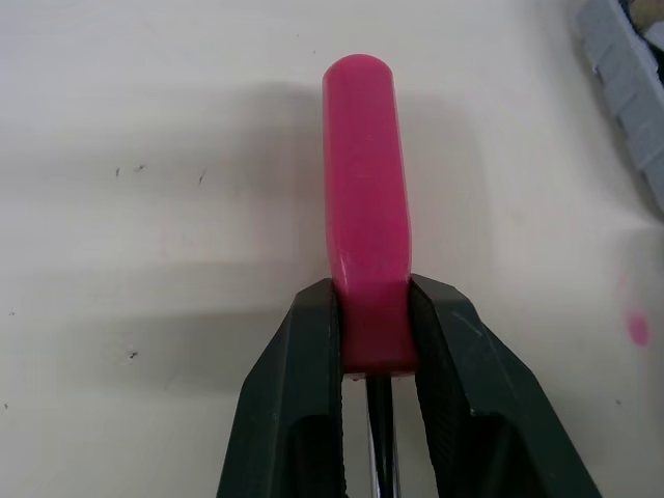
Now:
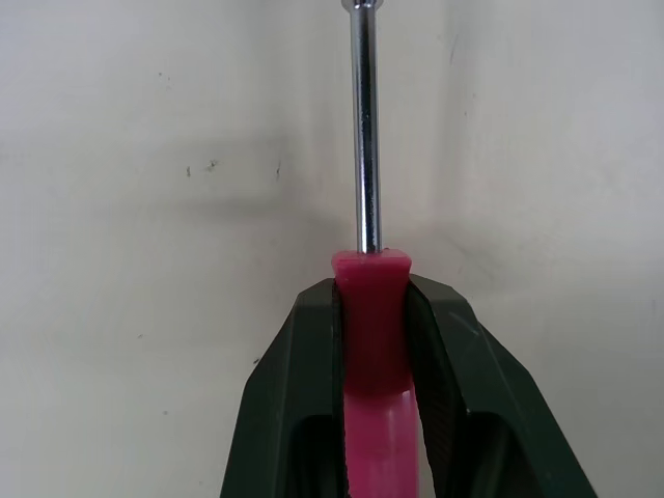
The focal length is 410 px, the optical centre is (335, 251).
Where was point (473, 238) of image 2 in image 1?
hidden
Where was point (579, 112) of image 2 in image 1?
[476, 162]
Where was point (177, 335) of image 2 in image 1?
[33, 325]
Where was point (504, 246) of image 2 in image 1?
hidden
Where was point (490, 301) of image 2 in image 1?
hidden
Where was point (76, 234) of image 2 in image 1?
out of view
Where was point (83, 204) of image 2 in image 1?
out of view
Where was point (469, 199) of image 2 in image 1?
hidden
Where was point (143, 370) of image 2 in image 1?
out of view
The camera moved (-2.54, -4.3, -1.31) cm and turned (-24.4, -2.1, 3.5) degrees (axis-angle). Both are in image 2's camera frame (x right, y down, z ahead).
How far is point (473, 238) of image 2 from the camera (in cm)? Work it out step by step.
Same point in image 1: hidden, so can't triangulate
Depth by eye ≈ 11.8 cm
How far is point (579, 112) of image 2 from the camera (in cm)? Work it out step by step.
Same point in image 1: (476, 162)
Lens distortion: small
With the camera's turn undone = (476, 162) rotated by (24.4, 2.1, -3.5) degrees = (514, -70)
Parallax in y = -70 - 112 = -182 px
Pixels from centre = -70 - 251 = -321 px
Depth = (focal length * move down - pixels from centre * move ahead) / parallax = (410 * (-4.3) - (-321) * (-1.31)) / (-182) = (-1763 - 420.51) / (-182) = -2183.51 / (-182) = 12.0 cm
